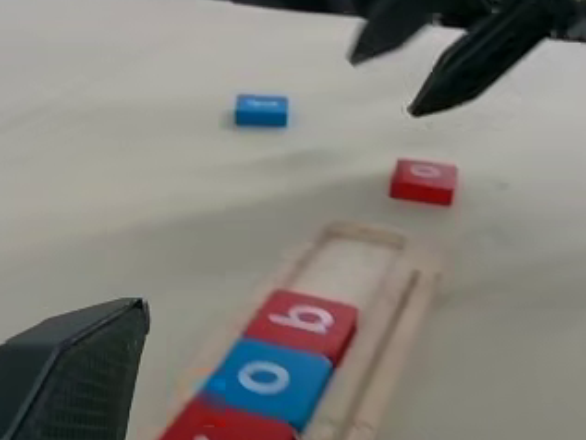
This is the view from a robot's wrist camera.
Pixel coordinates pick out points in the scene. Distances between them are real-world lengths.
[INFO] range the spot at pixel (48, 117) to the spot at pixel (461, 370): 31.1 centimetres.
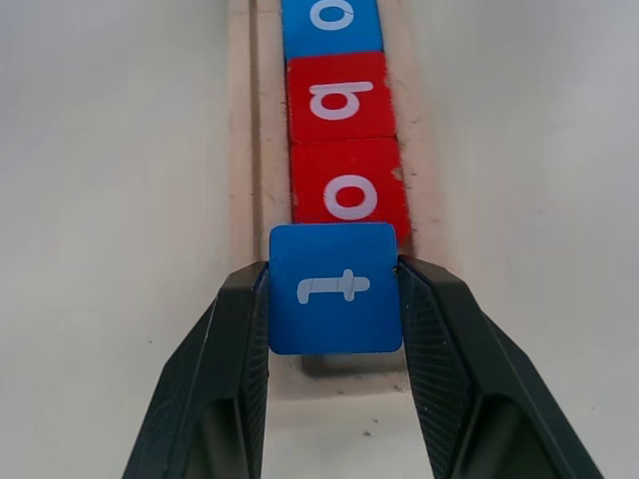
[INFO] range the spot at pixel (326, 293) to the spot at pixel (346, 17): 9.0 centimetres.
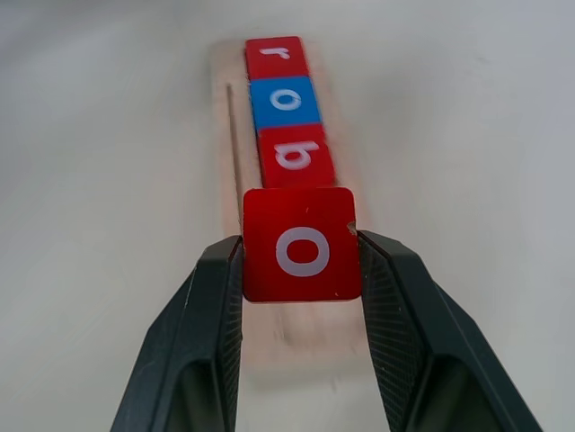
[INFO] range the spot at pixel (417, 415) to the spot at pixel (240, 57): 19.5 centimetres.
